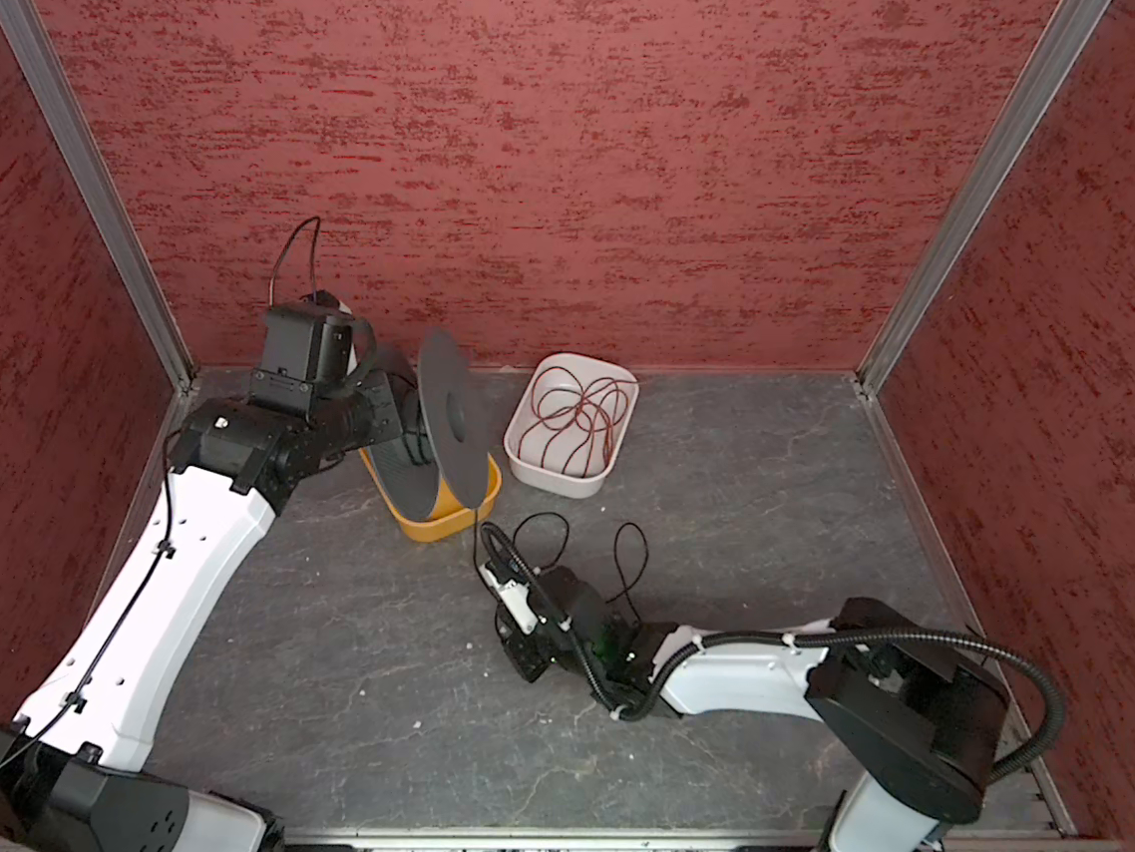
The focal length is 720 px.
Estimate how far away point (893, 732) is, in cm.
46.2
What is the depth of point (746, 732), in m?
0.868
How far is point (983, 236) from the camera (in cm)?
99.8
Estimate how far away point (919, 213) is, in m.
1.030
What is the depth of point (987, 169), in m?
0.949
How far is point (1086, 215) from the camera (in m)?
0.819
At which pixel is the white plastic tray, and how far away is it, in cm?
(571, 412), 117.9 cm
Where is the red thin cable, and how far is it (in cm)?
(577, 415), 117.5 cm
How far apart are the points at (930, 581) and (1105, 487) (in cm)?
26.5
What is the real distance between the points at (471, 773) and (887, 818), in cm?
43.8
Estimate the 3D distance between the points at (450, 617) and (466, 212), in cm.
56.4
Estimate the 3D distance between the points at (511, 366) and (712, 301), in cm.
35.2
